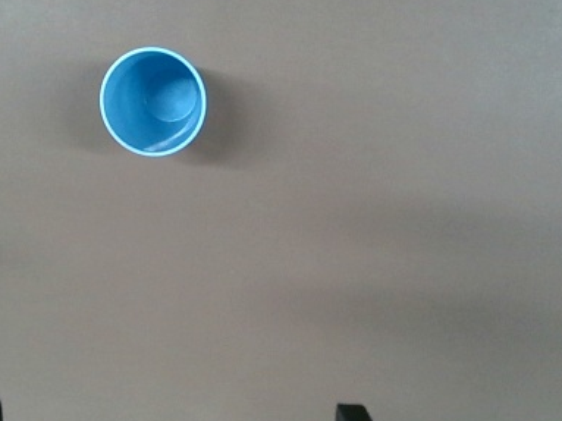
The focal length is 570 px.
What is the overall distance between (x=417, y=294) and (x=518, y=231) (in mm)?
111

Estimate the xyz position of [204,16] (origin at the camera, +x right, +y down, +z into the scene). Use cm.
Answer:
(-6.8, -17.1, 49.5)

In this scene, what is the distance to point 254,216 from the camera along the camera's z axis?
1.784 feet

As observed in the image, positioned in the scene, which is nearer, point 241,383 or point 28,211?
point 28,211

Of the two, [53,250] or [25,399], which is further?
[25,399]

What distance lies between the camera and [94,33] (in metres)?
0.491

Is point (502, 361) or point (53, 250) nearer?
point (53, 250)

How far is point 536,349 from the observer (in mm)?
598

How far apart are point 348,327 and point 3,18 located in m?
0.438

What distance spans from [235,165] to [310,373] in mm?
229

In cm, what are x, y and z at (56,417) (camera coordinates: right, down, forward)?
(-24.0, 22.3, 58.3)

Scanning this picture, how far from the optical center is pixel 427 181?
1.795 feet

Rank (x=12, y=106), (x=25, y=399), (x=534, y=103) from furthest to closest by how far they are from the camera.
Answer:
(x=25, y=399)
(x=534, y=103)
(x=12, y=106)

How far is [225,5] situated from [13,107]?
21.6 cm

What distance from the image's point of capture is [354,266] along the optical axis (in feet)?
1.847

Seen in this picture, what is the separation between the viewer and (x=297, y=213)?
54.6 centimetres

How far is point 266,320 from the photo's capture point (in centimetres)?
57.1

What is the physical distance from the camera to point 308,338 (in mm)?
579

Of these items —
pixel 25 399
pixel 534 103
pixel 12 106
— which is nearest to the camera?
pixel 12 106

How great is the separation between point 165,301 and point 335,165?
0.700ft

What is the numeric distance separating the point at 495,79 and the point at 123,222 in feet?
1.192

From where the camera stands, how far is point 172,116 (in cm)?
51.4

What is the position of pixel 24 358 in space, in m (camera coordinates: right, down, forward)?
(-0.267, 0.155, 0.564)
